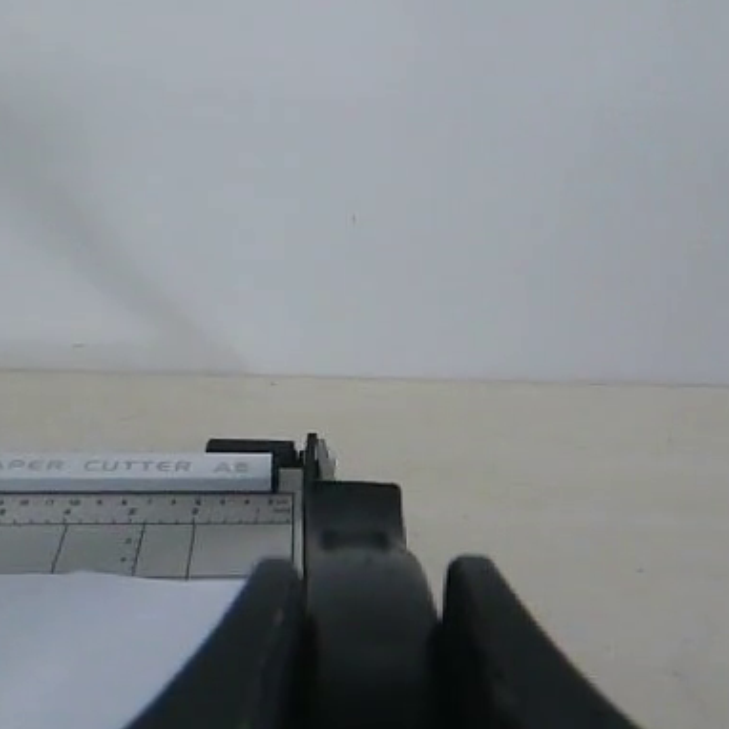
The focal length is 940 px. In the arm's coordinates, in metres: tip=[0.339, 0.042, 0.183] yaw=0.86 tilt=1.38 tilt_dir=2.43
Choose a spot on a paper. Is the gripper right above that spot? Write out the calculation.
Paper: at (16, 687)
Going straight down, the gripper lands at: (368, 623)
Gap right in the image ~ -0.108 m
Gap up in the image ~ 0.124 m (measured parallel to the ground, though from here the point appears below the landing spot)
Image right, in the arm's axes = (cos(yaw), sin(yaw)) = (cos(0.86), sin(0.86)) = (0.652, 0.758)
Image up, in the arm's axes = (-sin(yaw), cos(yaw)) = (-0.758, 0.652)
Move = gap right * image right + gap up * image up = -0.108 * (0.652, 0.758) + 0.124 * (-0.758, 0.652) = (-0.164, -0.001) m
New position = tip + move = (0.339, 0.042) + (-0.164, -0.001) = (0.175, 0.041) m
Distance to move = sqrt((-0.164)**2 + (-0.001)**2) = 0.164 m
Lined up (within 0.02 m)? 0.164 >= 0.02, so no
